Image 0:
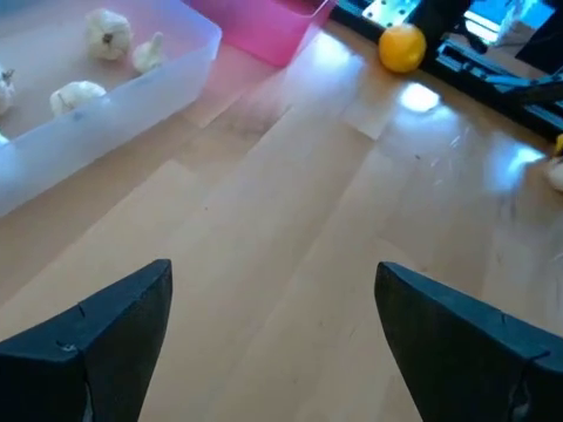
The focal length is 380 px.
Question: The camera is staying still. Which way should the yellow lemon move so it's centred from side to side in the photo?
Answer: left

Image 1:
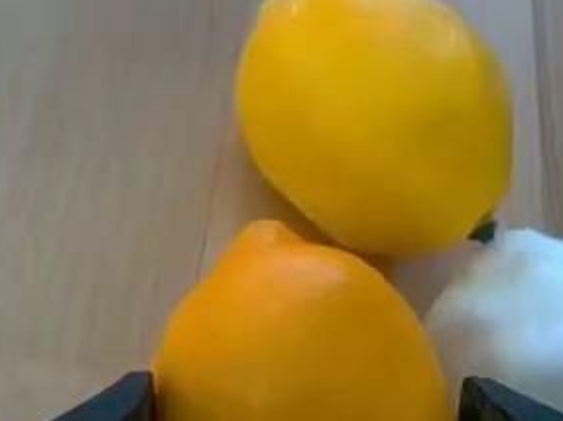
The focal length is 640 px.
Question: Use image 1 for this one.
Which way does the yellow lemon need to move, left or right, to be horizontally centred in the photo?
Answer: left

